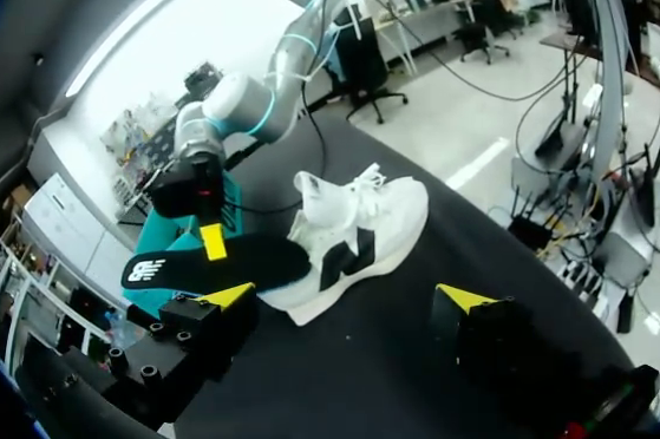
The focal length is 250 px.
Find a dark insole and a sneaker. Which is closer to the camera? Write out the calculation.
Dark insole: at (270, 262), depth ≈ 26.0 cm
Sneaker: at (358, 230), depth ≈ 32.4 cm
Compare the depths: 26.0 < 32.4
Closer: dark insole
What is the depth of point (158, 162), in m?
2.357
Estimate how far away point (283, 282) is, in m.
0.242
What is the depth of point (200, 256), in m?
0.248
